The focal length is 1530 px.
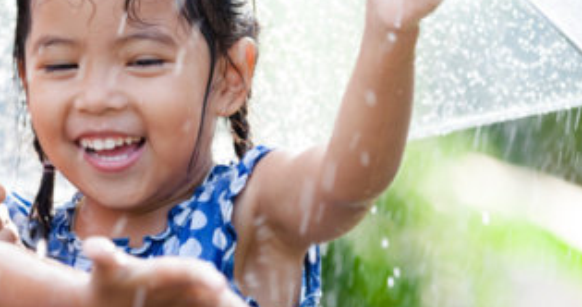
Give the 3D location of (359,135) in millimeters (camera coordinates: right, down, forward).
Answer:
(103, -27, 2344)

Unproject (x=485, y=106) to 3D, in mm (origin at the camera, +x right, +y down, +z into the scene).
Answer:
(375, -92, 3021)

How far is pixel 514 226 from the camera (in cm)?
587

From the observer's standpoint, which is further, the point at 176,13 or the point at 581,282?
the point at 581,282

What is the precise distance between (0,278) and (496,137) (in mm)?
4293

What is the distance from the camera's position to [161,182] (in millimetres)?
2702

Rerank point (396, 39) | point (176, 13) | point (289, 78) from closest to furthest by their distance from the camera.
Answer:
1. point (396, 39)
2. point (176, 13)
3. point (289, 78)

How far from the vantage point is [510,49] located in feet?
9.57

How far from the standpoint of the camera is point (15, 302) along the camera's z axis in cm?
201

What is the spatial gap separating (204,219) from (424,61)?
58 cm

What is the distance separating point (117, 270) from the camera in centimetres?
182

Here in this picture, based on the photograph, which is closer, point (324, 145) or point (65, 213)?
point (324, 145)

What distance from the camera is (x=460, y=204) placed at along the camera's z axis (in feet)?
19.2

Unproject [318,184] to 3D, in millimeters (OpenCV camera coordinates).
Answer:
(45, 49, 2505)

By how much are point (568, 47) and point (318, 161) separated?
0.62 metres

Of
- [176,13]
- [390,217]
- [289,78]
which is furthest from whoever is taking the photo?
[390,217]

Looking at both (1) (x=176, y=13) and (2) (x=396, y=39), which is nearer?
(2) (x=396, y=39)

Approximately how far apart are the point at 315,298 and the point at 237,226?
224 mm

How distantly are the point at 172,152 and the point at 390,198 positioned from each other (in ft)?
10.4

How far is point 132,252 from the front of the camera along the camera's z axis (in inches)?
109

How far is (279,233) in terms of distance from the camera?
2.73 metres

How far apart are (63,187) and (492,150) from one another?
324cm

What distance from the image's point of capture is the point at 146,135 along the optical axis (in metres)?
2.67
